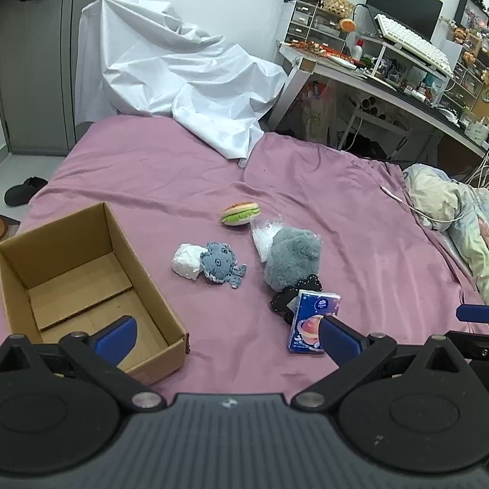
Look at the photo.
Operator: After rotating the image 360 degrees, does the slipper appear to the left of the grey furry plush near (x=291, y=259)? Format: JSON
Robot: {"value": "yes"}
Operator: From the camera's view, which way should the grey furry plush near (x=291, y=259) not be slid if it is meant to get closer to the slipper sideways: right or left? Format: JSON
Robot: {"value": "right"}
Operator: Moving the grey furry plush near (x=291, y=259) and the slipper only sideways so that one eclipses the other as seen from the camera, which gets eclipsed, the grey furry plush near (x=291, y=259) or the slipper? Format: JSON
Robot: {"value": "the slipper"}
